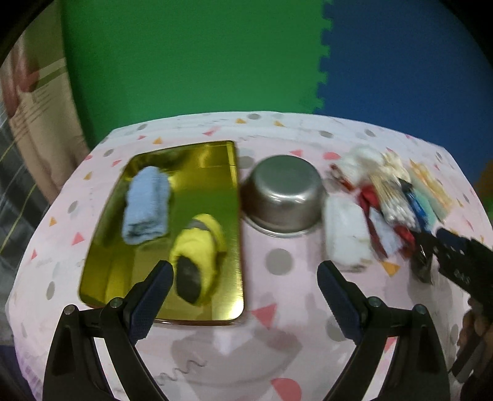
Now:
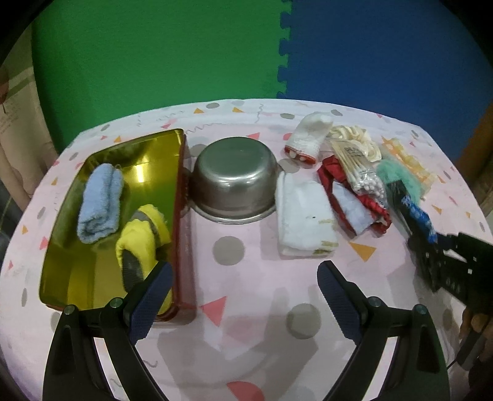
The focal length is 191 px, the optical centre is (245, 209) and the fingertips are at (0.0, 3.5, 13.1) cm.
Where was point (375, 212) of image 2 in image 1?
[404, 238]
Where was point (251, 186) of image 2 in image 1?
[302, 204]
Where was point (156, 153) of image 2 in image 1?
[205, 161]
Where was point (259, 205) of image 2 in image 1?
[307, 222]
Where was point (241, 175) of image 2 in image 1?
[293, 193]
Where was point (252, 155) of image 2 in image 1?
[303, 174]
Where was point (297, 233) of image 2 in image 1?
[341, 250]
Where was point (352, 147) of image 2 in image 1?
[388, 179]
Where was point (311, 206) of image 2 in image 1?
[352, 227]
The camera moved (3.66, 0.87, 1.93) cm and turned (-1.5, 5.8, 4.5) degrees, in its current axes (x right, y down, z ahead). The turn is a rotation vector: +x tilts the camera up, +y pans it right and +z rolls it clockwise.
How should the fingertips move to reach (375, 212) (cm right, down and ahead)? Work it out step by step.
In image 1: (404, 238)
Lens distortion: too large to triangulate
Estimated depth ≈ 18.3 cm
Right of the camera ≈ 15.1 cm
Down from the camera ≈ 0.4 cm
From the fingertips = (right, down, depth) − fingertips = (15.1, 0.4, 18.3) − (0.0, 3.5, 13.1) = (15.1, -3.1, 5.2) cm
Between the fingers? no
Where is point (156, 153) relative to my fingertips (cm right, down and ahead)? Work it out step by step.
In image 1: (205, 161)
Lens distortion: too large to triangulate
Estimated depth ≈ 25.8 cm
Right of the camera ≈ -13.4 cm
Down from the camera ≈ -8.4 cm
From the fingertips = (right, down, depth) − fingertips = (-13.4, -8.4, 25.8) − (0.0, 3.5, 13.1) = (-13.4, -11.9, 12.7) cm
Between the fingers? no
